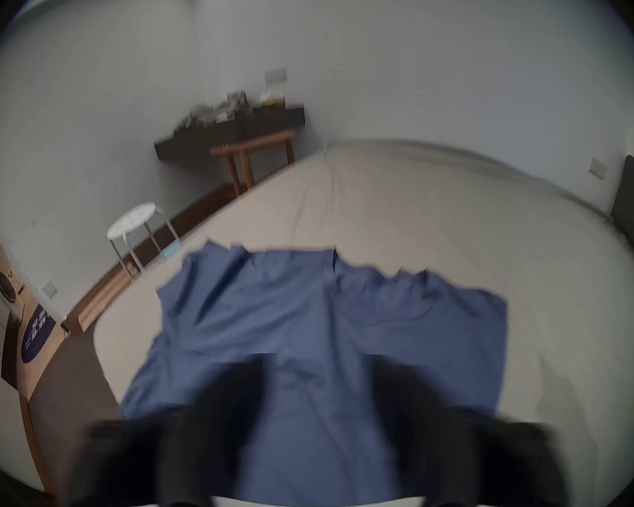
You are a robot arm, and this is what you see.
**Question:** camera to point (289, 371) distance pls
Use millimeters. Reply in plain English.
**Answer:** The range from the camera to point (289, 371) is 223 millimetres.

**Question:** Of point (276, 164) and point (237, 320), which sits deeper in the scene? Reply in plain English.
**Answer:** As for point (276, 164) and point (237, 320), the farther away is point (276, 164).

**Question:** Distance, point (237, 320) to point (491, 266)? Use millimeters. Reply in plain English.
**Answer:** A string stretched from point (237, 320) to point (491, 266) would measure 439 millimetres.

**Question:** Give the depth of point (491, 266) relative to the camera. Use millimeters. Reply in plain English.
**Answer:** Looking through the camera, point (491, 266) is about 313 millimetres away.

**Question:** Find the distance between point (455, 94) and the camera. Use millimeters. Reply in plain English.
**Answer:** Measured from the camera, point (455, 94) is 798 millimetres away.

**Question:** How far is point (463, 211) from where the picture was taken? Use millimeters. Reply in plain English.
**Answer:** Seen from the camera, point (463, 211) lies at a depth of 469 millimetres.

